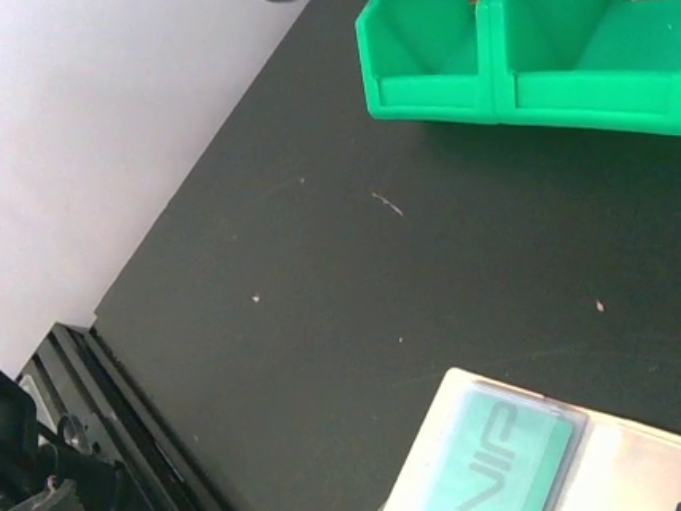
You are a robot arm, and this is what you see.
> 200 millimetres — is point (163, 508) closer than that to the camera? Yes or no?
No.
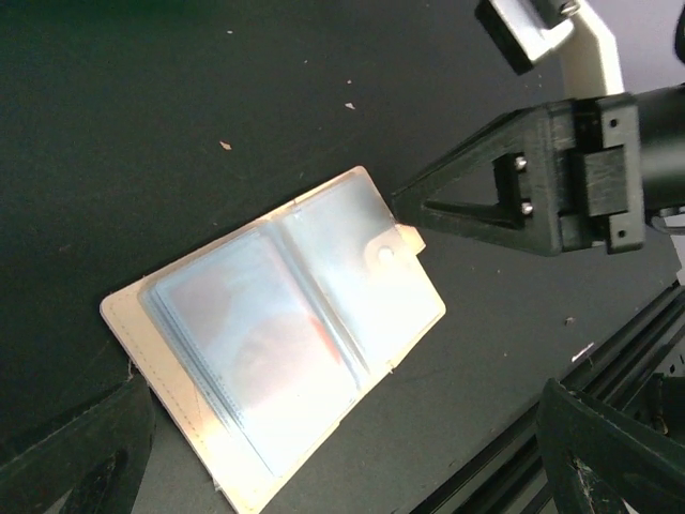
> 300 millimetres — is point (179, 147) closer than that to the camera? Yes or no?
Yes.
